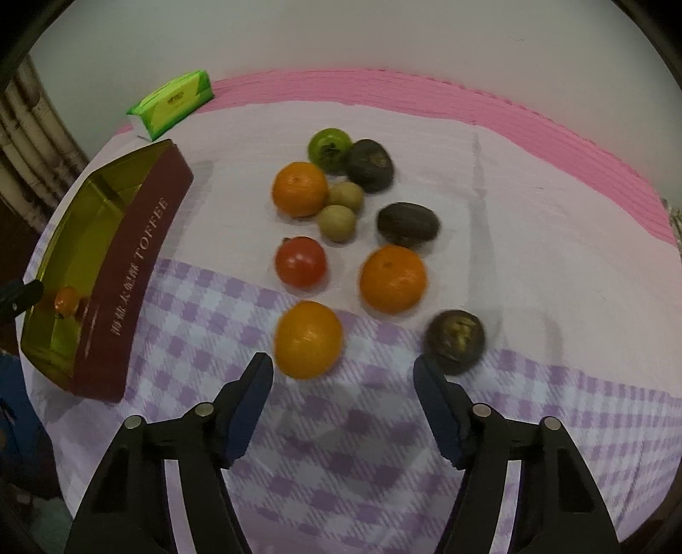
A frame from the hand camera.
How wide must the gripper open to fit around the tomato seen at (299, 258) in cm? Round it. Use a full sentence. From the image, the width of the tomato seen at (299, 258) is estimated at 3 cm.
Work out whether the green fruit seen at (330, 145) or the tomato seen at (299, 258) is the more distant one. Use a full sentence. Of the green fruit seen at (330, 145) and the tomato seen at (299, 258), the one farther from the camera is the green fruit.
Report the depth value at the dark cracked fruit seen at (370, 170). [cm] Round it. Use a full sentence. Relative to the camera, the dark cracked fruit seen at (370, 170) sits at a depth of 18 cm.
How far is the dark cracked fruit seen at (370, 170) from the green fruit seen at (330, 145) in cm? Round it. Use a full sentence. distance from the dark cracked fruit seen at (370, 170) to the green fruit seen at (330, 145) is roughly 4 cm
